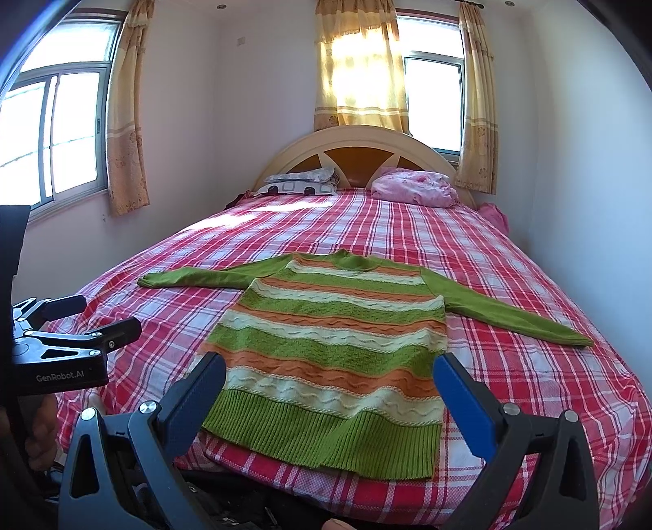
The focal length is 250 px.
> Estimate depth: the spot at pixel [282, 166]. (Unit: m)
1.991 metres from the camera.
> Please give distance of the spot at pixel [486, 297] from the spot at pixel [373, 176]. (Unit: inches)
Somewhere around 62.4 inches.
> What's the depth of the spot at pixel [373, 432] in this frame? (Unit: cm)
About 23.6 centimetres from the camera.
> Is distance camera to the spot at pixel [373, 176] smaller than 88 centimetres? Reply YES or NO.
NO
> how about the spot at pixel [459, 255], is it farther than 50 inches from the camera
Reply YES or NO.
NO
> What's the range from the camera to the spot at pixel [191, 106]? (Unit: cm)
The spot at pixel [191, 106] sits about 155.9 centimetres away.
